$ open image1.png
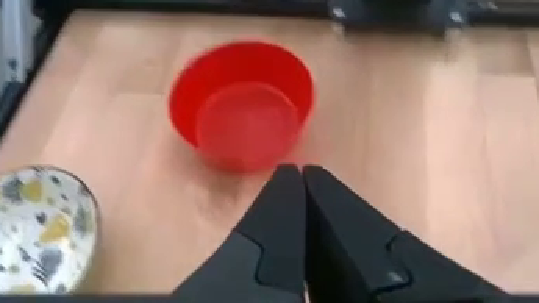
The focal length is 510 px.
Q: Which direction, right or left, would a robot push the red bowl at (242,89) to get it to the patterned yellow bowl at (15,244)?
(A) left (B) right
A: A
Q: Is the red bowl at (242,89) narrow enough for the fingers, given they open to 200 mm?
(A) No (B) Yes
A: B
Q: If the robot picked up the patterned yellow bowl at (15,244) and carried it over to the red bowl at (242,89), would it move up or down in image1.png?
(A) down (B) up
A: B
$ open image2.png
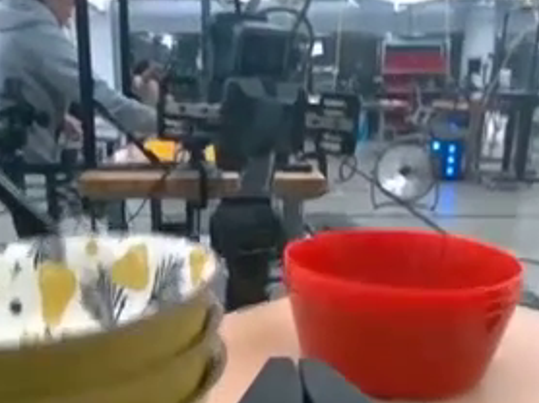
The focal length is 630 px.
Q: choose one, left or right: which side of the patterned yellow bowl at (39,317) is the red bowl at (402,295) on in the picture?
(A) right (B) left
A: A
